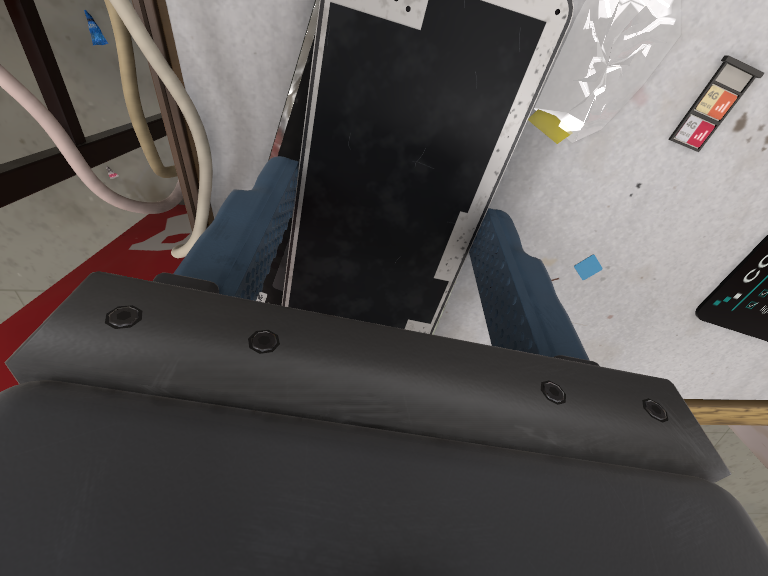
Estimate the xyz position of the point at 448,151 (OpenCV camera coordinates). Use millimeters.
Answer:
(23, -48, 132)

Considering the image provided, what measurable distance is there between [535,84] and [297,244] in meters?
0.101

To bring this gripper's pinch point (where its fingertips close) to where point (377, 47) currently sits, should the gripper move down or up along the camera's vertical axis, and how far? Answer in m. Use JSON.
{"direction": "up", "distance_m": 0.041}

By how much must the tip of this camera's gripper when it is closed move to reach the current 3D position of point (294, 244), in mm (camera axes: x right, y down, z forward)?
(-39, 14, 4)

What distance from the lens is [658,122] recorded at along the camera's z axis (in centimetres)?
15.1

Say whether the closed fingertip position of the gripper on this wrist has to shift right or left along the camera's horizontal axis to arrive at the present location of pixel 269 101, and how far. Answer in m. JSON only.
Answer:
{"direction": "left", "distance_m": 0.046}

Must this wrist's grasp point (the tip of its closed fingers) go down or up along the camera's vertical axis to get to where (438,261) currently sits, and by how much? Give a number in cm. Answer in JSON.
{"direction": "down", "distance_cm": 2.1}

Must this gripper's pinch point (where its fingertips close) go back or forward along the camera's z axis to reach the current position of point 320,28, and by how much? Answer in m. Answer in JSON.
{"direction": "back", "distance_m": 0.038}

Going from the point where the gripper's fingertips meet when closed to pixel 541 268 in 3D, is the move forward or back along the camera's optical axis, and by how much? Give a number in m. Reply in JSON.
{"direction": "back", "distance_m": 0.027}

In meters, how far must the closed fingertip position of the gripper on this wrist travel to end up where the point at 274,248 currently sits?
0.050

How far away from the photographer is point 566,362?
0.073 meters

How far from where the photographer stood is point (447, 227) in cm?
14.9

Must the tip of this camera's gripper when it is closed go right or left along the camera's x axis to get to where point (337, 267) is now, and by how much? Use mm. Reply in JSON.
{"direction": "left", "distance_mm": 22}

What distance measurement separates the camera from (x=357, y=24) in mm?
111

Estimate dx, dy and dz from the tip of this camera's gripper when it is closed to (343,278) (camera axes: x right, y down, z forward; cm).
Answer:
(-2.0, 2.8, 1.4)

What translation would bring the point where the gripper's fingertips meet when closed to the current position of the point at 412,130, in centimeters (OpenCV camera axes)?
(0.7, -2.1, -2.1)

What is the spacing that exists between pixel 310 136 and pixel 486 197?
2.65 inches

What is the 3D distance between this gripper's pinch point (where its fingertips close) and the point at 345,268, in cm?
3.2

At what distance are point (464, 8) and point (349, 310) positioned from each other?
118mm

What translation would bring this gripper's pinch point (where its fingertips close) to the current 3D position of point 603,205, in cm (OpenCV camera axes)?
(9.6, -0.5, 2.1)
